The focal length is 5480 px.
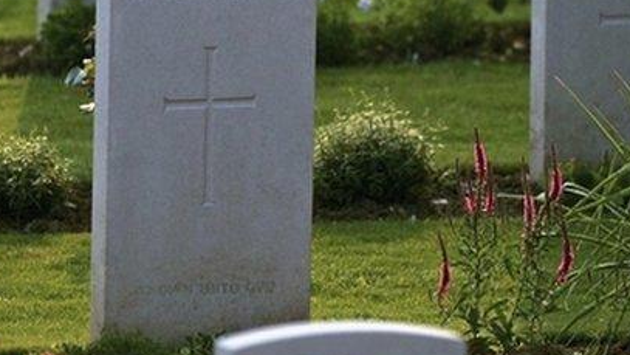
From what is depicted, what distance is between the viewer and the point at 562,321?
18415 millimetres

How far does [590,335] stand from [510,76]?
7364mm

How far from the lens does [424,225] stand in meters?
20.8

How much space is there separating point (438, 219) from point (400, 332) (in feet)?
27.3

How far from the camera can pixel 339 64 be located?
25.6 meters

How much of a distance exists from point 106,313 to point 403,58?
28.3ft

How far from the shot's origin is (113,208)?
17.4 metres

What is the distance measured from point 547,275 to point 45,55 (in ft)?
22.6

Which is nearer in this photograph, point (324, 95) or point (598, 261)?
point (598, 261)

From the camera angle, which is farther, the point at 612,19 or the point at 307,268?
the point at 612,19

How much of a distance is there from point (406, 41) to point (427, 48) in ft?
0.40

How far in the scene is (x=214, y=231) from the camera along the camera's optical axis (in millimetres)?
17690

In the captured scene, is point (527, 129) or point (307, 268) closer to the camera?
point (307, 268)

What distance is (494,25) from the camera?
26.8m

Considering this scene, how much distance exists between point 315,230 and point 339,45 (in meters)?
4.92

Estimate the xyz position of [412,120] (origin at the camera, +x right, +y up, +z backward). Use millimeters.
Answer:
(417, 245, -23429)

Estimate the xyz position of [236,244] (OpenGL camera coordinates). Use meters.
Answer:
(-0.26, -0.22, -17.75)

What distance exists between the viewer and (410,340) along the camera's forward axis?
12645 mm

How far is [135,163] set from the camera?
685 inches

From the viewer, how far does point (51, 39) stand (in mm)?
25166

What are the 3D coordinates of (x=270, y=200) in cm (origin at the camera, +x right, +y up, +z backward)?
(-15, -8, -1778)
